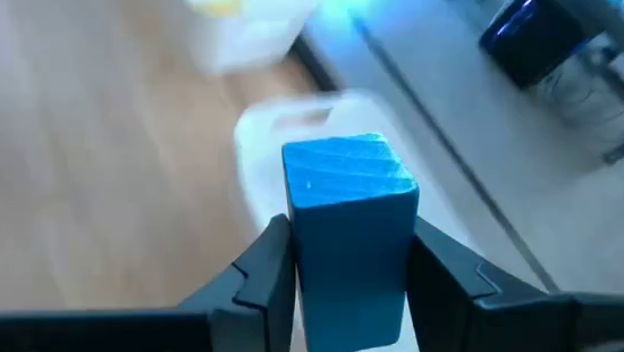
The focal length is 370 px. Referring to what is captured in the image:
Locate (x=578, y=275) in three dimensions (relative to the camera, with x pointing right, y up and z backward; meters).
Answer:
(1.275, -0.476, -1.757)

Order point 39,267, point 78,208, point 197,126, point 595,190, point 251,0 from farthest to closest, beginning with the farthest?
1. point 595,190
2. point 251,0
3. point 197,126
4. point 78,208
5. point 39,267

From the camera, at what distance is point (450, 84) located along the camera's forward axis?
7.139 feet

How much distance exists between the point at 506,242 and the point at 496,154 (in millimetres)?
532

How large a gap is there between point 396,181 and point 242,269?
0.04 meters

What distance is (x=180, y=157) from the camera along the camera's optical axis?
31.4 centimetres

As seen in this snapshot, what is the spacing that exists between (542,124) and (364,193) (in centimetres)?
273.9

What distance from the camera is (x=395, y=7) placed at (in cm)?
240.4

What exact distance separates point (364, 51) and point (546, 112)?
138.1 cm

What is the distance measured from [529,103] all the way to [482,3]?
107.7 centimetres

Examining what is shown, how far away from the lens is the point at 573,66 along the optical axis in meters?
2.64

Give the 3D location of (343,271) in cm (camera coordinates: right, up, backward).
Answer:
(0.8, -2.3, -9.0)

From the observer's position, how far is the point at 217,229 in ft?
0.97

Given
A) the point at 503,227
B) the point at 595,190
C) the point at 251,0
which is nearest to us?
the point at 251,0

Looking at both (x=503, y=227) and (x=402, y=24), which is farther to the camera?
(x=402, y=24)

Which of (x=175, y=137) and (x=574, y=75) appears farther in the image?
(x=574, y=75)

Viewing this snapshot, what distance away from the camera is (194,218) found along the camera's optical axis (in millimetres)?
293

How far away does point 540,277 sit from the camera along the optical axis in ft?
5.43

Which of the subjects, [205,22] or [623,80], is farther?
[623,80]

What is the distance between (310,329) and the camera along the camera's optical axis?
0.10 meters

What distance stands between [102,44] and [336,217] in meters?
0.35

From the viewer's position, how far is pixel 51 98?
0.29 m

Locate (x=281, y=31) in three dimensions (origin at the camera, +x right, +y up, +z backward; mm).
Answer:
(-31, 148, -374)
